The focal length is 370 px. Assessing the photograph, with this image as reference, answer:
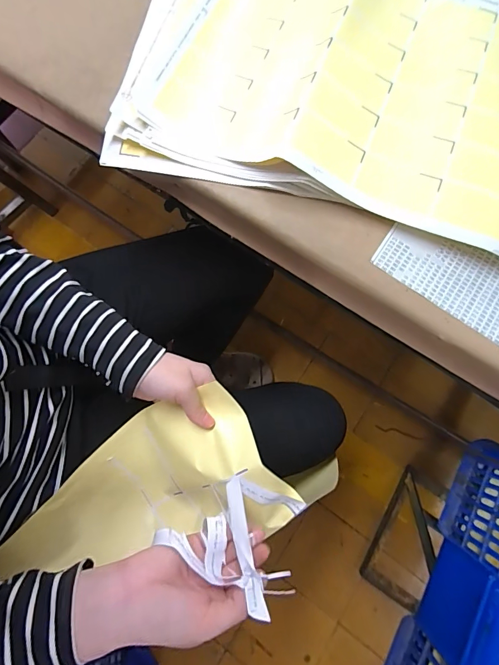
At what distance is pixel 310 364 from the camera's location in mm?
1074

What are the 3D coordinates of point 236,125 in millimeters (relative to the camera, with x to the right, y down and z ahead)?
(-15, -233, 383)

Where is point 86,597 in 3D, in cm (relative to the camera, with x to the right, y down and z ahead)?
(-13.0, 20.7, 33.1)

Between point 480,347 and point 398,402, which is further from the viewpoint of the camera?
point 398,402

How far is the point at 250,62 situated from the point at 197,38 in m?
0.065

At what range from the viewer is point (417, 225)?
36.1cm

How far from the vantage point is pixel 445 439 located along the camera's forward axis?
1.091 meters

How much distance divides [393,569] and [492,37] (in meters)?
1.121

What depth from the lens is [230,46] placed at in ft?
1.265

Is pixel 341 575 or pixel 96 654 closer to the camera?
pixel 96 654

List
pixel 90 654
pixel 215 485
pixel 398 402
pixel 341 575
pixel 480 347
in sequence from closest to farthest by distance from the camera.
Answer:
pixel 90 654 → pixel 480 347 → pixel 215 485 → pixel 398 402 → pixel 341 575

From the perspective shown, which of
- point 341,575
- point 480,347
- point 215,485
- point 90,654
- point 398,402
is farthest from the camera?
point 341,575

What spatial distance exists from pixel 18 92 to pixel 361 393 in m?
0.979

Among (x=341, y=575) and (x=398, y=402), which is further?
(x=341, y=575)

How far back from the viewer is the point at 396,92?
369 millimetres

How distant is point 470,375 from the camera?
420 mm

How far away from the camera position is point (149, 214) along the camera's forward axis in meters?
1.149

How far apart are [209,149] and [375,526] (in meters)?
1.009

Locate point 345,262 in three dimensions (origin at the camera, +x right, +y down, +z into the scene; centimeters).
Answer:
(9.8, -7.5, 37.2)

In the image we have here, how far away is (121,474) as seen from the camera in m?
0.430

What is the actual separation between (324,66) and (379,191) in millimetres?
147

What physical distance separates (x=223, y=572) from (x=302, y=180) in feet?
1.249

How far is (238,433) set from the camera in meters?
0.392
